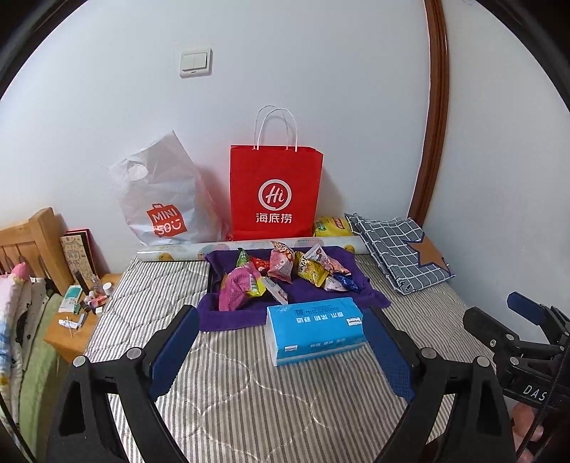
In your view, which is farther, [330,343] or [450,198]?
[450,198]

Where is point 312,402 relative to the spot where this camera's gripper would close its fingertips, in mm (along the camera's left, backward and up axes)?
(-45, -121, -185)

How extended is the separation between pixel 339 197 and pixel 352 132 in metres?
0.223

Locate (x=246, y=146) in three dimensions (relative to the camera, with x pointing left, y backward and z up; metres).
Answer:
(0.094, -0.553, 0.276)

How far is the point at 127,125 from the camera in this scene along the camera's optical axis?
44.7 centimetres

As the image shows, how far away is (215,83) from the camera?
0.446m

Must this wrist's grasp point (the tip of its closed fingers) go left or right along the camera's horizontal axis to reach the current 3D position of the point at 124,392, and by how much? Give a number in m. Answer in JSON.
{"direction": "left", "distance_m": 0.049}

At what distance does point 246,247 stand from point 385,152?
21.64 inches

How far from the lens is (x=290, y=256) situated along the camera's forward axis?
45.1cm

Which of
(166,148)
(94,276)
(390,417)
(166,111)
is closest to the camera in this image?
(390,417)

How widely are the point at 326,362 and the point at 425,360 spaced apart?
11.48 inches

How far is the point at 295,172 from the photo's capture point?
51.8 centimetres

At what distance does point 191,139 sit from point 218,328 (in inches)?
19.40

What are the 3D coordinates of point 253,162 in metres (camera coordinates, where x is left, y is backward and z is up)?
(0.065, -0.495, 0.203)

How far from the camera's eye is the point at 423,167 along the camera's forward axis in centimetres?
65.3

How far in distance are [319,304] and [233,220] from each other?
33.3 cm

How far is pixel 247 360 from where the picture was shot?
1.016 ft

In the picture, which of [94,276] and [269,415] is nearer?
[269,415]

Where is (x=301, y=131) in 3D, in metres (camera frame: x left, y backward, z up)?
(-0.060, -0.563, 0.331)

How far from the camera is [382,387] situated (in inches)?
10.52

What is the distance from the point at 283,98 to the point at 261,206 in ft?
1.028

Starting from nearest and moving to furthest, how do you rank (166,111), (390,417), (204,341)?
1. (390,417)
2. (204,341)
3. (166,111)

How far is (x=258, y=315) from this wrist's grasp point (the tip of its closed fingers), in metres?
0.247

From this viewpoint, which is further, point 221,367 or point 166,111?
point 166,111

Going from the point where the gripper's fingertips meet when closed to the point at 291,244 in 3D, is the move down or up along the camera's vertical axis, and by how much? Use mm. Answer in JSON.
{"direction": "up", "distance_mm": 42}

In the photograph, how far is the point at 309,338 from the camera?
0.293 metres

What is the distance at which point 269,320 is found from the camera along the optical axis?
1.070 ft
